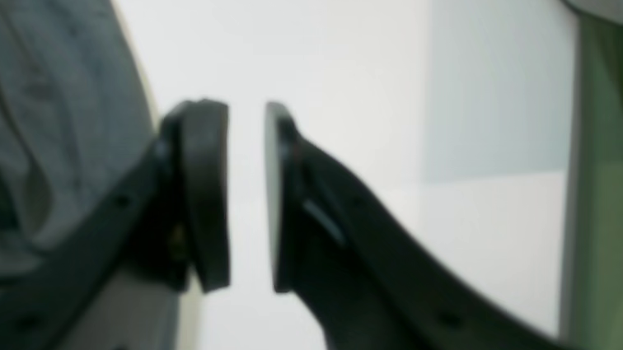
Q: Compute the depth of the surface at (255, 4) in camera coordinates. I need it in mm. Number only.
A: 256
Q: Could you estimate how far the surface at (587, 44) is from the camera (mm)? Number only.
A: 356
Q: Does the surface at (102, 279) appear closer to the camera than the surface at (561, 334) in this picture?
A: Yes
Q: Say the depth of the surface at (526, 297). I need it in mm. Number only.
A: 272
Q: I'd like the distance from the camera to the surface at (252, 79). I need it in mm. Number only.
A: 242
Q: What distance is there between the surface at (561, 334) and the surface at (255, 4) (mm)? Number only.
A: 252
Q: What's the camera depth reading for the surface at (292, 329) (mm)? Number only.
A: 215
